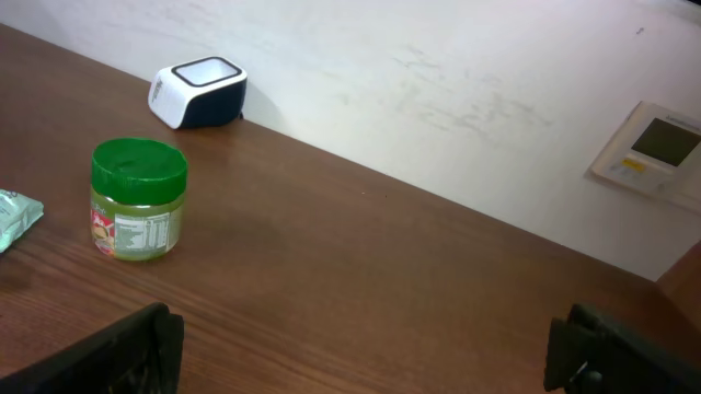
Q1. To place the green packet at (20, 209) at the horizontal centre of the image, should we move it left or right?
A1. Right

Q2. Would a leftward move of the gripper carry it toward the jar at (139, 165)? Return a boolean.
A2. True

